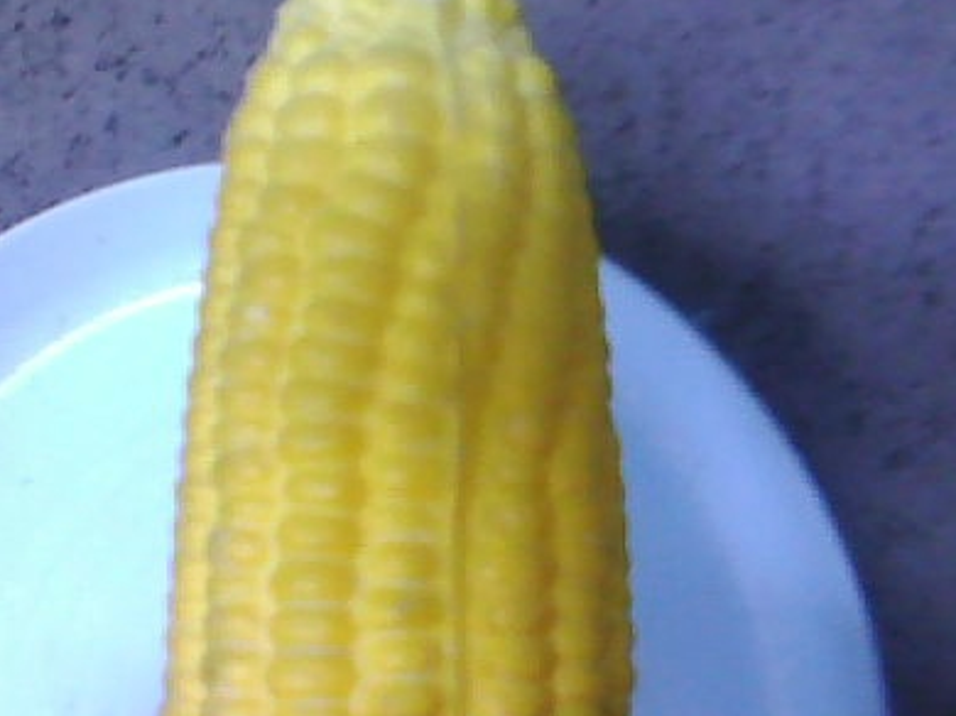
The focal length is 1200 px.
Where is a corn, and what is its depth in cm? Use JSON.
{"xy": [395, 709], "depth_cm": 10.0}
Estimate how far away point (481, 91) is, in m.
0.110
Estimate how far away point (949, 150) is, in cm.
20.4
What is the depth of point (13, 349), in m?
0.211
